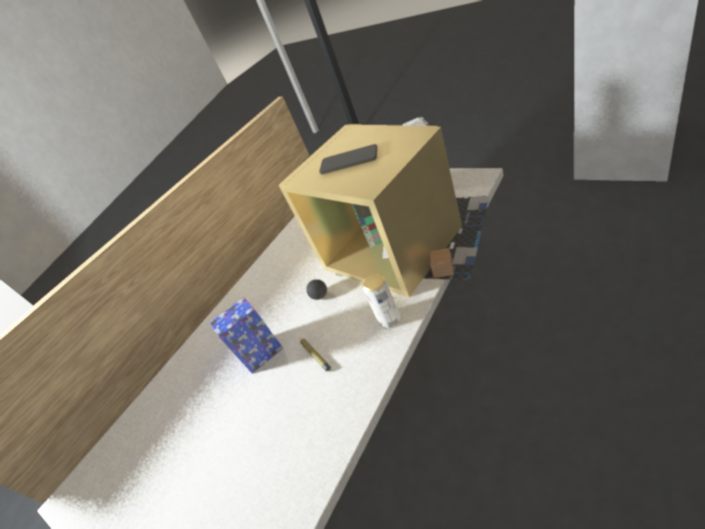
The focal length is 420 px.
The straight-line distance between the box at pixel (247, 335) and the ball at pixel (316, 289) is 21.8 centimetres.
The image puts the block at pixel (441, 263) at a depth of 101.5 centimetres.
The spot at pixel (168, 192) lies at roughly 124.4 centimetres from the camera.
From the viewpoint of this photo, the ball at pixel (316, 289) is 109.8 centimetres away.
